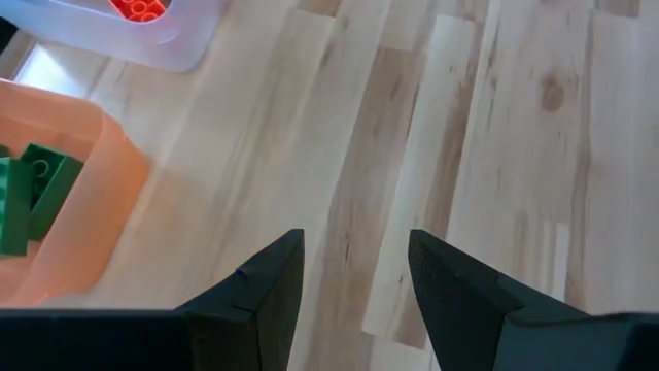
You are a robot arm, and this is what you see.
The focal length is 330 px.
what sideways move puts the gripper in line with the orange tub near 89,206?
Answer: Probably 15.8cm left.
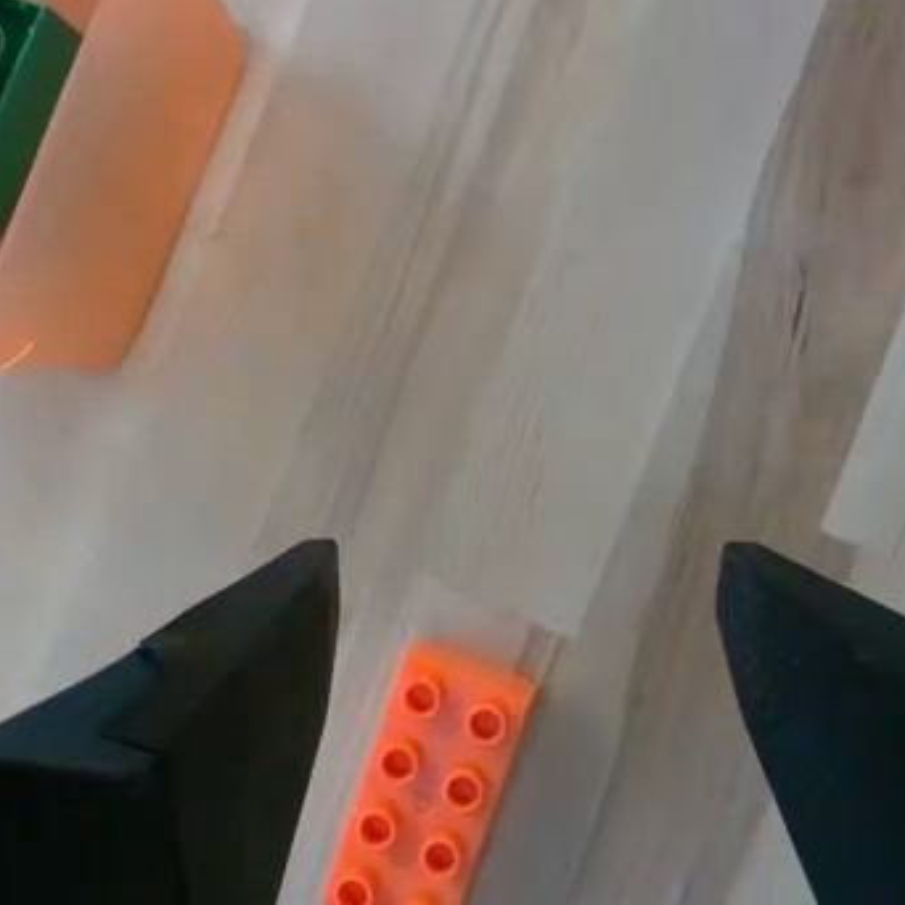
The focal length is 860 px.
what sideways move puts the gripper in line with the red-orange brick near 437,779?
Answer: Probably 1.7cm left.
